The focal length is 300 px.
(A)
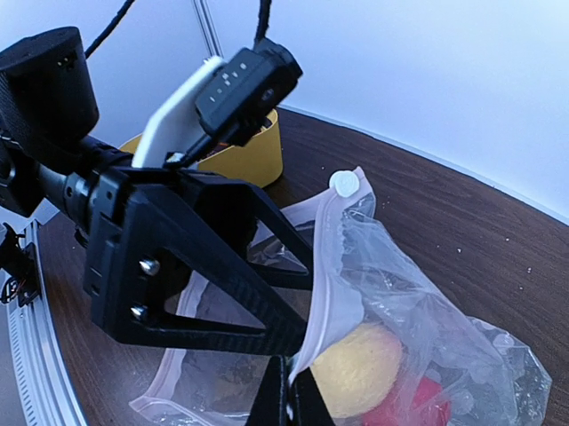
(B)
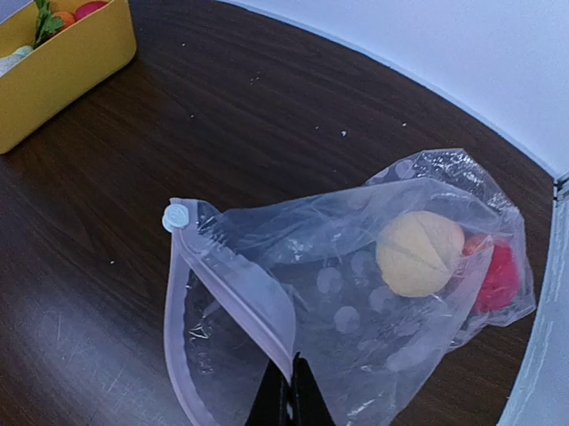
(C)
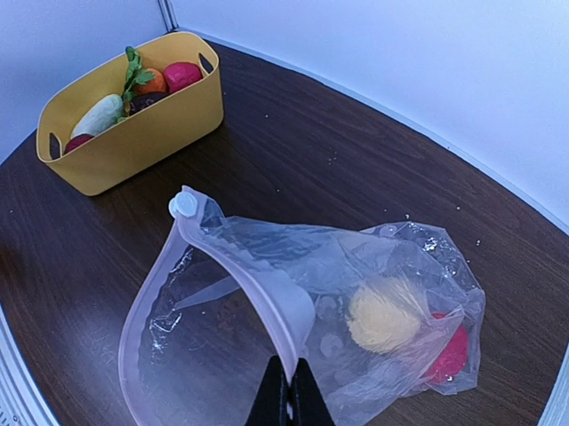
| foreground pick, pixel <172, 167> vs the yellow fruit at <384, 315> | The yellow fruit at <384, 315>. |
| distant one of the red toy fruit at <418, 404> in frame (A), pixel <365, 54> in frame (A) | Pixel <365, 54> in frame (A). |
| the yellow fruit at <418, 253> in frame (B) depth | 233 mm. |
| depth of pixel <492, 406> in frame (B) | 230 mm. |
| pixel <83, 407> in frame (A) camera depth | 294 mm. |
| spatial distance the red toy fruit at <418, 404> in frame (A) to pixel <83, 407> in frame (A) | 427 mm. |
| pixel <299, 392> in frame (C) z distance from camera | 70 mm. |
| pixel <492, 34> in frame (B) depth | 287 mm. |
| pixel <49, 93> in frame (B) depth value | 286 mm. |
